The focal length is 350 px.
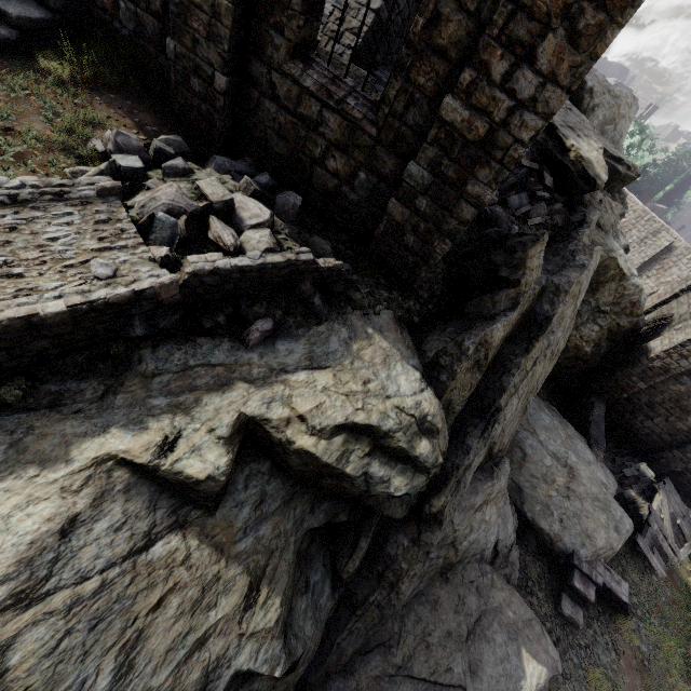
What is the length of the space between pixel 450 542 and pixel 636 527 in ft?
42.1

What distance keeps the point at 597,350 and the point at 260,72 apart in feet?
60.7

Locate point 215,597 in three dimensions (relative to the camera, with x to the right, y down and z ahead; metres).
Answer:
(-1.53, 2.97, 4.07)

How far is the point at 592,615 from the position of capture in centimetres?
1201

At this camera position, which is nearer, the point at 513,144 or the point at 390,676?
the point at 513,144

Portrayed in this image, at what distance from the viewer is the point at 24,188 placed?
4066 millimetres

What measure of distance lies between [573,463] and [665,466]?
31.1 ft

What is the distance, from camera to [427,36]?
4766 millimetres

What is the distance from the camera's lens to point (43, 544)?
10.3ft

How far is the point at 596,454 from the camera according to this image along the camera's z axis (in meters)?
15.5

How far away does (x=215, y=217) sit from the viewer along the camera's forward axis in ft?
17.3

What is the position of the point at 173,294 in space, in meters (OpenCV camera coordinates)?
(-2.12, -0.63, 4.26)

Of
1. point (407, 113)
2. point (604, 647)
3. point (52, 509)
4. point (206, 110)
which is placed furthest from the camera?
point (604, 647)

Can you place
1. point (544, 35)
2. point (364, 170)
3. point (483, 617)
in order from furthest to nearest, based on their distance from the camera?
1. point (483, 617)
2. point (364, 170)
3. point (544, 35)

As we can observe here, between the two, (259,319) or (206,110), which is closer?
(259,319)

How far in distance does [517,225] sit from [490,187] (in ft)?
23.3

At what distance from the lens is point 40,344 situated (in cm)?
371

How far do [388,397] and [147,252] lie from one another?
3992mm

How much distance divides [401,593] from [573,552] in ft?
31.0

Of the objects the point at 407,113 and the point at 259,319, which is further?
the point at 407,113

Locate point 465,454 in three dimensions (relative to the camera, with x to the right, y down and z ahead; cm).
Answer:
(253, 228, 727)

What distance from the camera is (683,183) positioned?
47.6 meters

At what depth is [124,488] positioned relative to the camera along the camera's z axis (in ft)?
12.2
